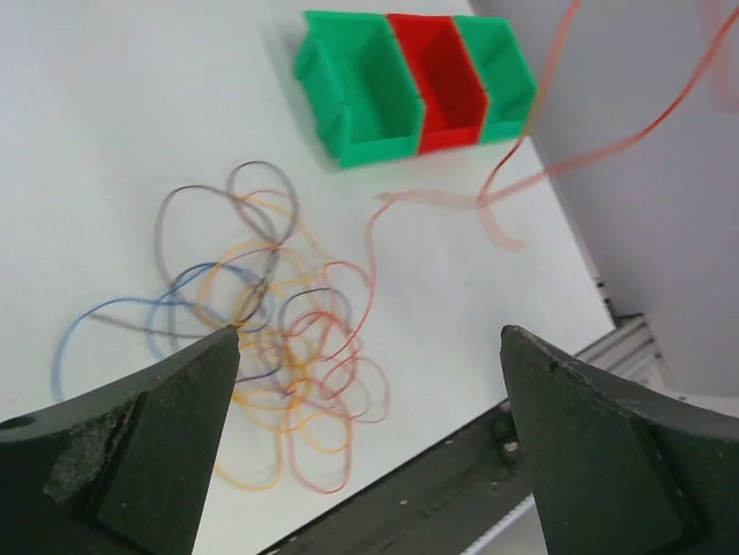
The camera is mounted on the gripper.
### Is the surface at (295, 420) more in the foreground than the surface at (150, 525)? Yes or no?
No.

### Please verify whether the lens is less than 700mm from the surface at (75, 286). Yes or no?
Yes.

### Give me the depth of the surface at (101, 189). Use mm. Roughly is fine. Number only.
450

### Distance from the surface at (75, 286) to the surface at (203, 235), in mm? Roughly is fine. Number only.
129

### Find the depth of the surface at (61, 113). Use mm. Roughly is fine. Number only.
451

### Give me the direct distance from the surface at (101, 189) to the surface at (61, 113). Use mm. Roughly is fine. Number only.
87

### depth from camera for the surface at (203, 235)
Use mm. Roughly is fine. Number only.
486

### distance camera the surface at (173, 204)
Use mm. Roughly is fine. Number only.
480

